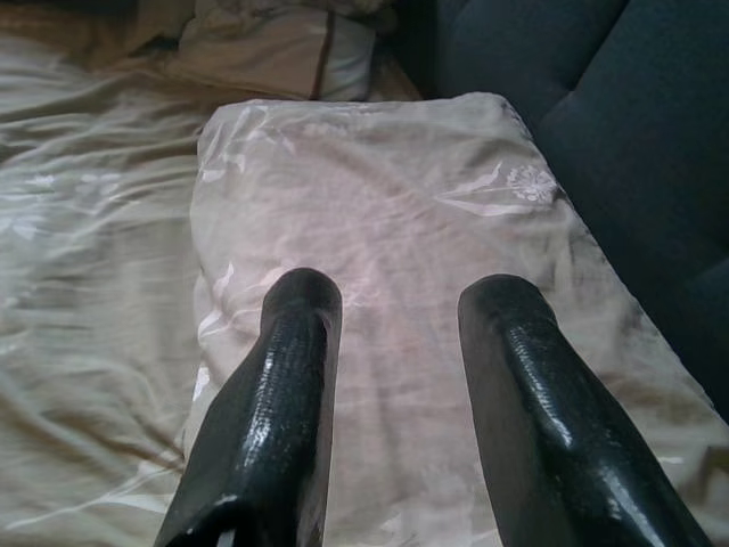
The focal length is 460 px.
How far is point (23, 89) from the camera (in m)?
0.575
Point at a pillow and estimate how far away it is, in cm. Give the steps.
Location: (297, 51)
Opposite edges: (183, 37), (369, 61)
Span in pixels = √((369 - 183)² + (61 - 37)²) = 188 px
True span ≈ 28.5 cm
Depth = focal length · true span / span in pixels = 460 · 28.5 / 188 = 69.7 cm
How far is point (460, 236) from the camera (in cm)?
40.8
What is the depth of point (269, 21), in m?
0.677
